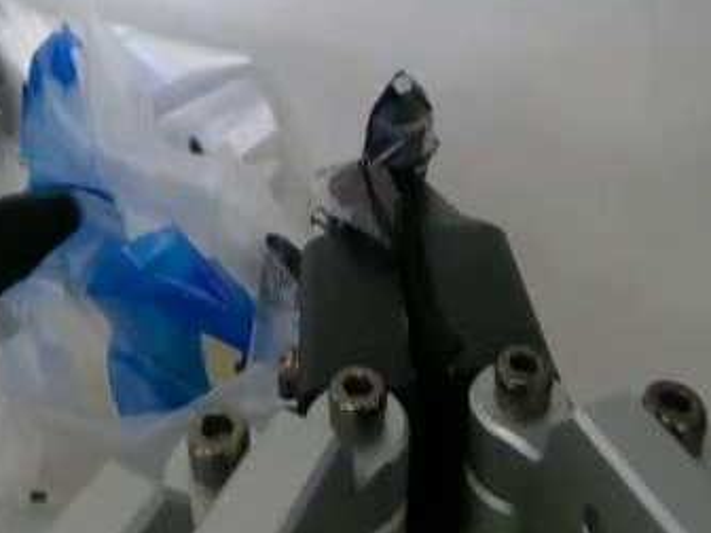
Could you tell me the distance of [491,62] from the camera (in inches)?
16.92

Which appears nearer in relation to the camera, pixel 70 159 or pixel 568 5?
pixel 70 159

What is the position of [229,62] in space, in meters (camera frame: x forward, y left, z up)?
(0.365, 0.069, 0.083)

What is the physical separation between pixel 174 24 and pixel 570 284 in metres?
0.29

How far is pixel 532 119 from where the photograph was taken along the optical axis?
44.2 cm

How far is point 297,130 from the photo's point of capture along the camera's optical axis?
42.7 centimetres

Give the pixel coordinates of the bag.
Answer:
(130, 276)

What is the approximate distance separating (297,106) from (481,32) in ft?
0.39

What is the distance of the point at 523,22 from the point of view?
426 millimetres

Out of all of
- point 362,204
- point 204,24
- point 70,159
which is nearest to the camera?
point 362,204

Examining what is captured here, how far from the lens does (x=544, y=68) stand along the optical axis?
0.43m

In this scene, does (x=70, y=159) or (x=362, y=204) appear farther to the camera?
(x=70, y=159)

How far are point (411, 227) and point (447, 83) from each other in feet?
1.07

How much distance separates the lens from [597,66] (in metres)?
0.44

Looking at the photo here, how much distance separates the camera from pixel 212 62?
0.37 metres

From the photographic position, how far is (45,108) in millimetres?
277

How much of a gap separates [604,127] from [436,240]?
1.214 ft

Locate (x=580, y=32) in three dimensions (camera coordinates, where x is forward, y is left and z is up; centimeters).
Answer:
(43.2, -14.0, 11.0)
